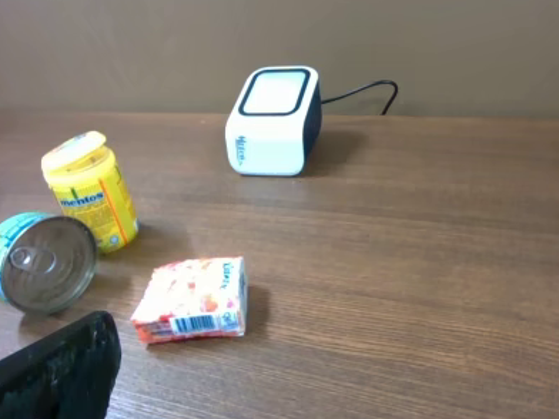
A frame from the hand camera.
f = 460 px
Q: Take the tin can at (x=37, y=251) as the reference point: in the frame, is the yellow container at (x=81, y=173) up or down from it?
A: Up
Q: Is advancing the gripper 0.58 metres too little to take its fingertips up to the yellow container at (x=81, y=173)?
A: No
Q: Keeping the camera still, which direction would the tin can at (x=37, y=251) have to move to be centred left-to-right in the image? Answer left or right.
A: Right
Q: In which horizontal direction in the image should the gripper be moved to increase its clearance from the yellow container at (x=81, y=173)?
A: Right
